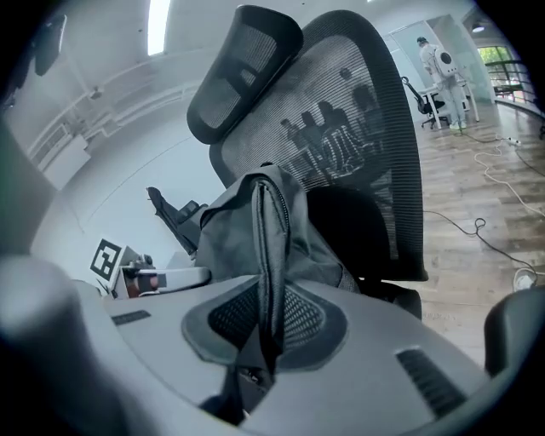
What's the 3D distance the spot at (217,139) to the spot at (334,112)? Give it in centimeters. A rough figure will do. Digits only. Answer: 32
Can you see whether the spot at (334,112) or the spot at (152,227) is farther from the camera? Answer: spot at (152,227)
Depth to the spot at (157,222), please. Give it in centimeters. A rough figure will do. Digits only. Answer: 153
